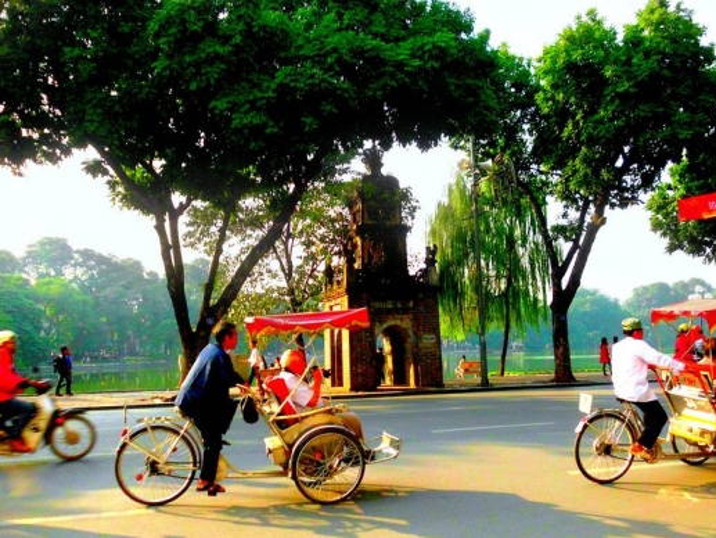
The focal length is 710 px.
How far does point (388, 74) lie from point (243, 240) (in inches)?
647

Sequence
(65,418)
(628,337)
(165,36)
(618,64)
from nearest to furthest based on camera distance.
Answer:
(628,337) < (65,418) < (165,36) < (618,64)

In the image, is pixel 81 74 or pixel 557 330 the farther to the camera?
pixel 557 330

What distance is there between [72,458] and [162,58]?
1014 cm

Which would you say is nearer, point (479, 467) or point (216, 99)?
point (479, 467)

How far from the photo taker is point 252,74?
1720 centimetres

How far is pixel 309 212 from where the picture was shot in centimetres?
3041

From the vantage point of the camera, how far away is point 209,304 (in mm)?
21660

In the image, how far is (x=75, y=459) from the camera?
9634 mm

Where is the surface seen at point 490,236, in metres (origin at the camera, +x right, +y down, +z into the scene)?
(6.20, -1.51, 33.02)

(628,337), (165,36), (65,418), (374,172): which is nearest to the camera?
(628,337)

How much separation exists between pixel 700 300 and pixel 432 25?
41.7 feet

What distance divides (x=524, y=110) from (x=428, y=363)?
33.5 ft

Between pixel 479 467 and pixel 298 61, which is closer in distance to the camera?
pixel 479 467

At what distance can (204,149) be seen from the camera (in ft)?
62.9

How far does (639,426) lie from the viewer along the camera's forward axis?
762cm

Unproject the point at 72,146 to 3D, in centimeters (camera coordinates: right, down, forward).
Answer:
(-715, -307, 1816)

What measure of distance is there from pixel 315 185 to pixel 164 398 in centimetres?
1225

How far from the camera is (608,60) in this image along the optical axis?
2354 cm

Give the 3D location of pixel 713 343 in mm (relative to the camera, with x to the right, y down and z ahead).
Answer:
(4865, 1013, 9580)

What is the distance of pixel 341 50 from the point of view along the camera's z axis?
1732cm

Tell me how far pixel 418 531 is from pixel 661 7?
23.8 meters

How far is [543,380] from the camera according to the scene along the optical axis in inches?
1095
